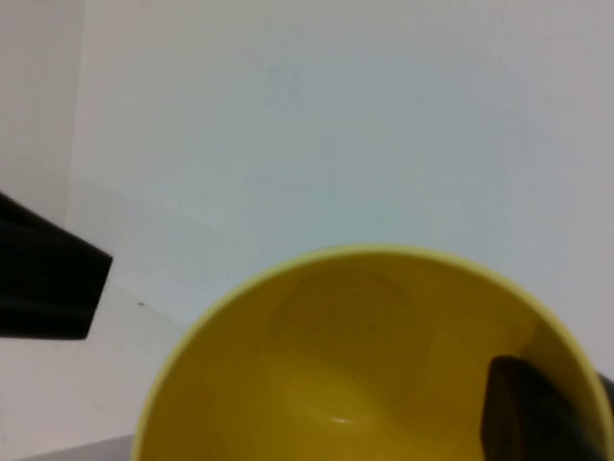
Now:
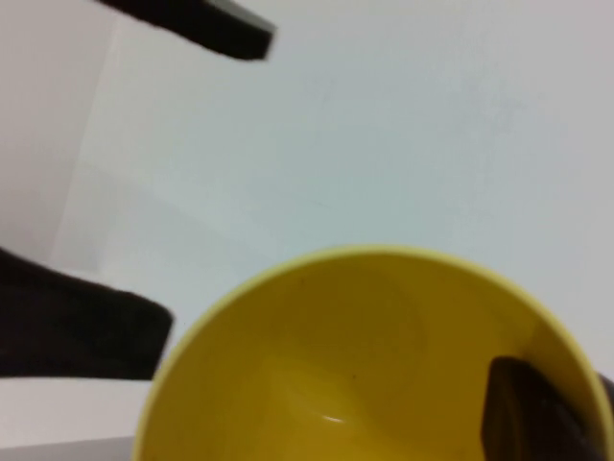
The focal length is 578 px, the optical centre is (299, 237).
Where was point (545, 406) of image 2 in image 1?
on the gripper
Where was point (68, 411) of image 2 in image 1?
[102, 404]
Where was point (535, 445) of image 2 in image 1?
on the gripper
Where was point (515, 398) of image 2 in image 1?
on the gripper
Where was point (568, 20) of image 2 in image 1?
out of view
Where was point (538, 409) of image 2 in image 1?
on the gripper
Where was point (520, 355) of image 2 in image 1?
on the gripper
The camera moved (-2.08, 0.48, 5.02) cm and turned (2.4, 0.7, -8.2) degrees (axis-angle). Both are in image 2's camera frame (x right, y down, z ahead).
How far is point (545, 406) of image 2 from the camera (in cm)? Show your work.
Match in image 1: it moves with the camera, so can't triangulate
Depth ≈ 9.1 cm
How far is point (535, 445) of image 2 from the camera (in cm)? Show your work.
Match in image 1: it moves with the camera, so can't triangulate
Depth ≈ 8.1 cm
